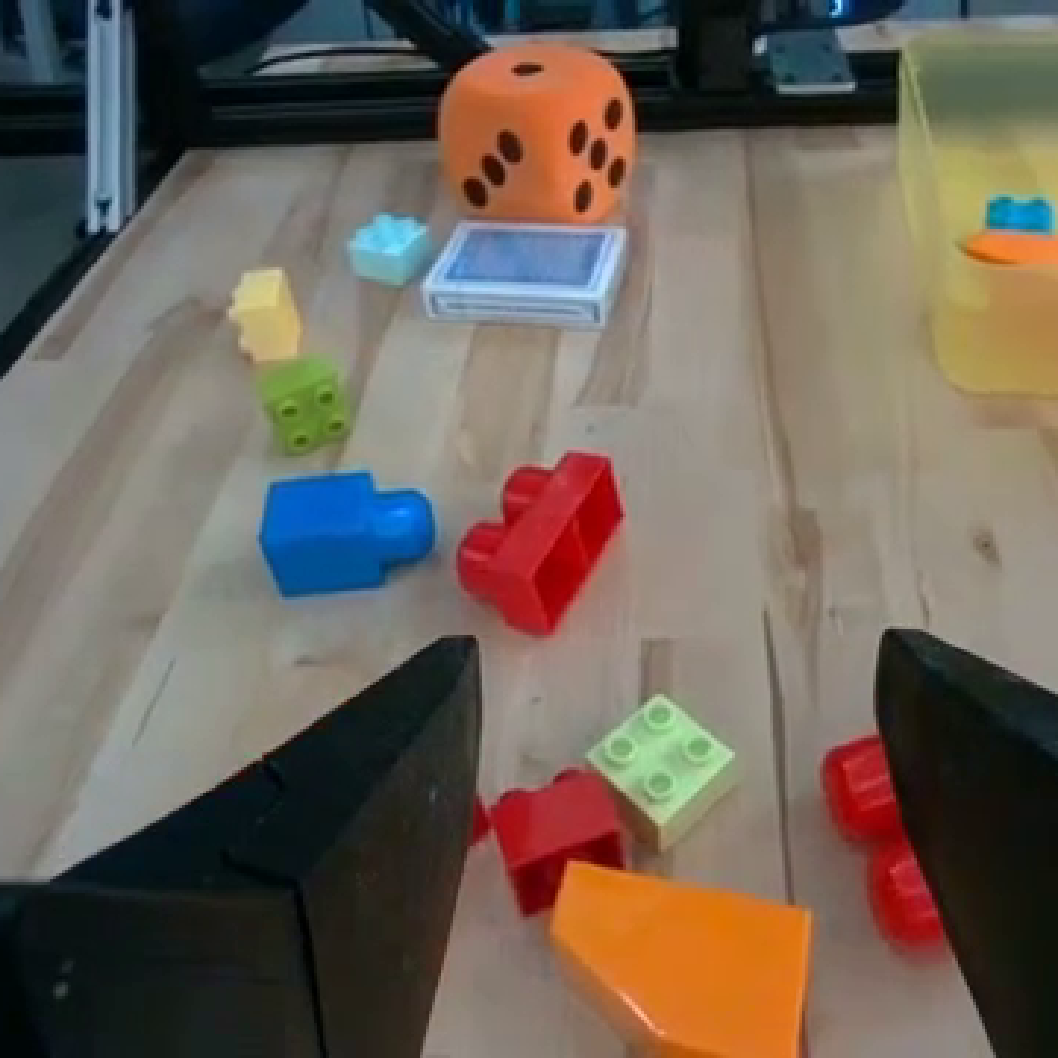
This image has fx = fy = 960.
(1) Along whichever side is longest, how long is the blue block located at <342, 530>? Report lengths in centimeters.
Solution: close to 6.2 cm
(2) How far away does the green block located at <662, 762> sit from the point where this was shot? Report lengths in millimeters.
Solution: Somewhere near 279 mm.
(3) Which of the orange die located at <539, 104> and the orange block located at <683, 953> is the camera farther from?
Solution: I'd go with the orange die.
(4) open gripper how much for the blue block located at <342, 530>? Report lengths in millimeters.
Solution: Looks like 43 mm.
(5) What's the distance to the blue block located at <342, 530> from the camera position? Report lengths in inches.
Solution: 13.3 in, roughly.
